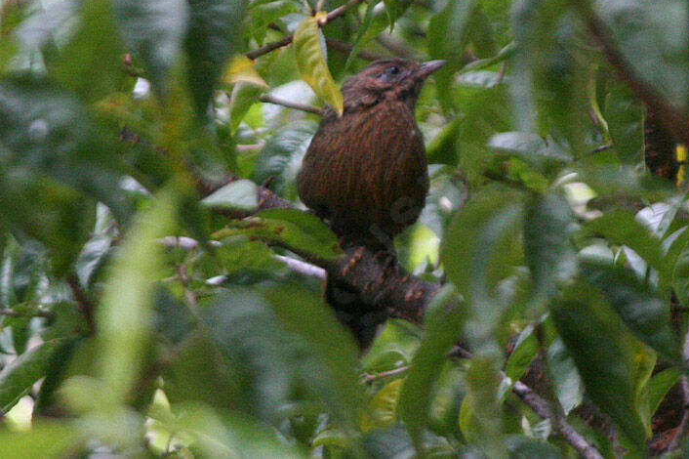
the yellow-green leaf at (316, 63) width, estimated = 17 mm
the yellow-green leaf at (316, 63) vs the green leaf at (133, 296) farther = the yellow-green leaf
the green leaf at (133, 296) tip-to-tip length = 79 mm
spatial distance the yellow-green leaf at (316, 63) to the green leaf at (133, 296) = 384 mm
